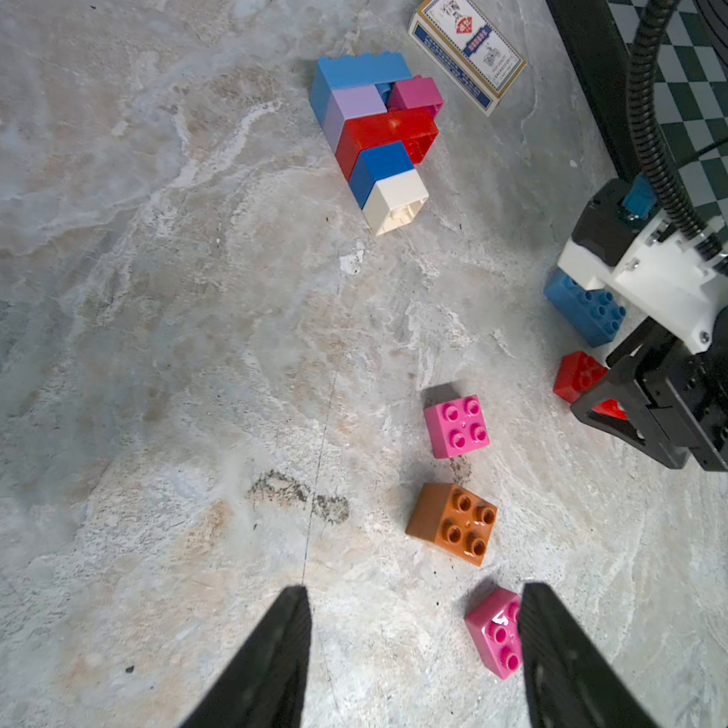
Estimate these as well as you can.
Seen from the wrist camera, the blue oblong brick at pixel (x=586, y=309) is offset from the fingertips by 136 millimetres to the right.
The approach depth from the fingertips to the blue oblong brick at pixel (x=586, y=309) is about 244 millimetres.
